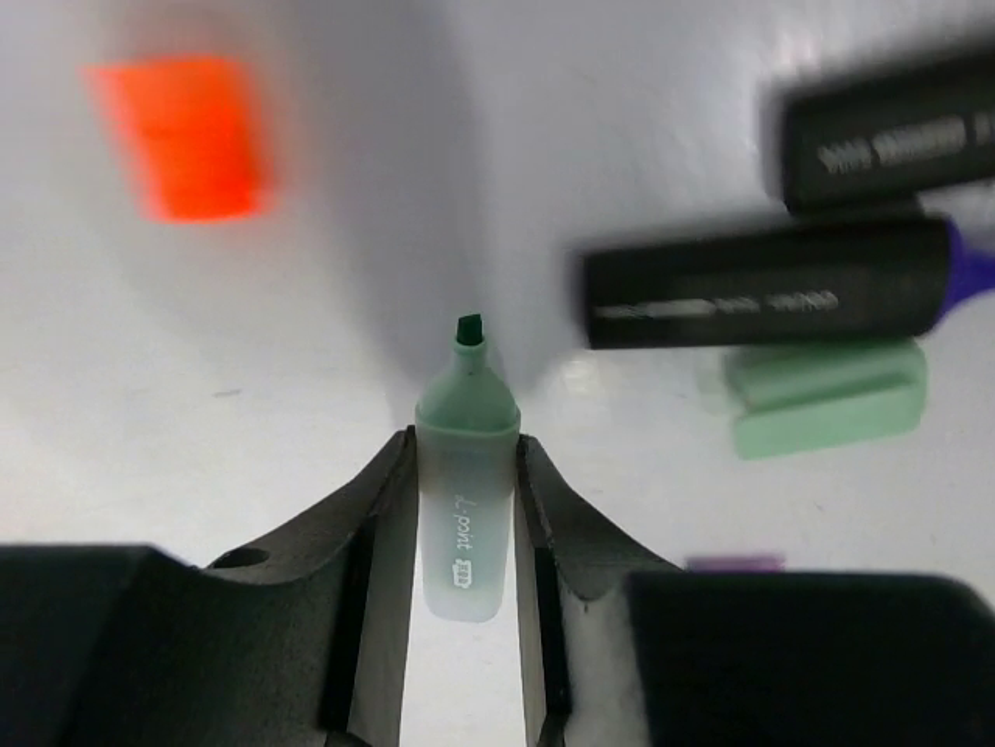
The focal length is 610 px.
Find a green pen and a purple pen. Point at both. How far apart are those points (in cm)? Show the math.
Green pen: pixel (468, 522), depth ~ 14.7 cm
Purple pen: pixel (770, 298), depth ~ 13.0 cm
Offset in the image plane ~ 8.3 cm
Depth offset = 14.7 - 13.0 = 1.7 cm
Total distance = sqrt(offset in the image plane**2 + depth offset**2) = sqrt(8.3**2 + 1.7**2) = 8.5 cm
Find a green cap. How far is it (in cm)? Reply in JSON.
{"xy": [824, 399], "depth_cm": 14.2}
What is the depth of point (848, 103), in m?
0.113
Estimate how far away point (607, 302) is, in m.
0.137
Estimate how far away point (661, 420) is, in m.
0.167
